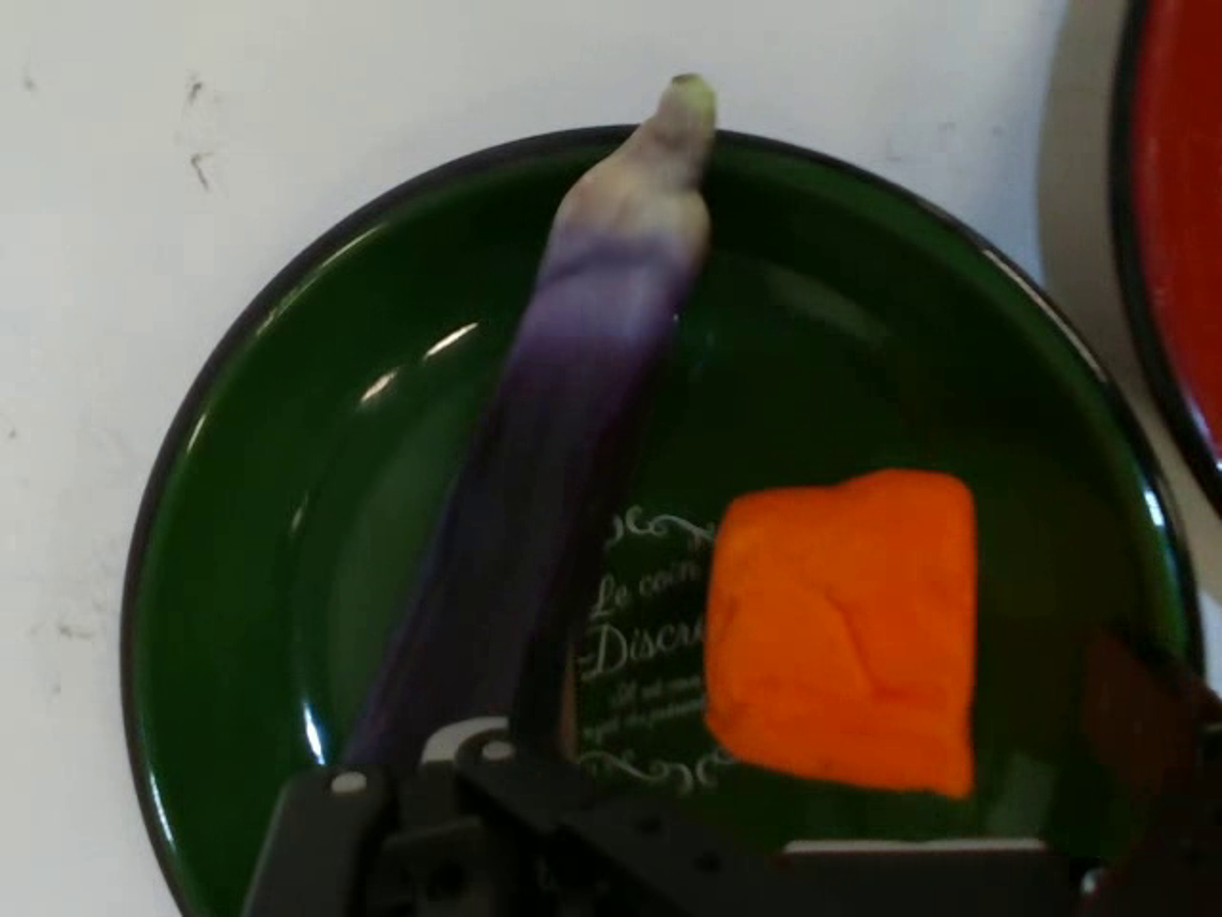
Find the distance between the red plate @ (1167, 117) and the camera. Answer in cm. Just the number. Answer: 22.2
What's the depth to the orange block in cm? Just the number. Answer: 20.5
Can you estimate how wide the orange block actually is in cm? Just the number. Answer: 4.8
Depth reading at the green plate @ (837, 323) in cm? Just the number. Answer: 25.4
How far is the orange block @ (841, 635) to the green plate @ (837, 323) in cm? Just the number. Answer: 7.9
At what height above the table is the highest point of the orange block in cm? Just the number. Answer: 6.0
